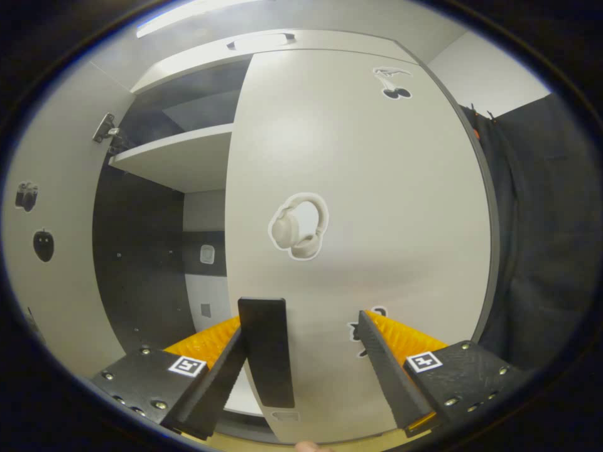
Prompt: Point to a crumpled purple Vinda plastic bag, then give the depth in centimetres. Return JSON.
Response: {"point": null, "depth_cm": null}

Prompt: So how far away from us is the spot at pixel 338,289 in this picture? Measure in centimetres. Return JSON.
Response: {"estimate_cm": 13.9}

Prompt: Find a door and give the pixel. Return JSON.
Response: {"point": [372, 220]}

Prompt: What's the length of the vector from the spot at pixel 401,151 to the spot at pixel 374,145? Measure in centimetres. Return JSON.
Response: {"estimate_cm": 2.6}

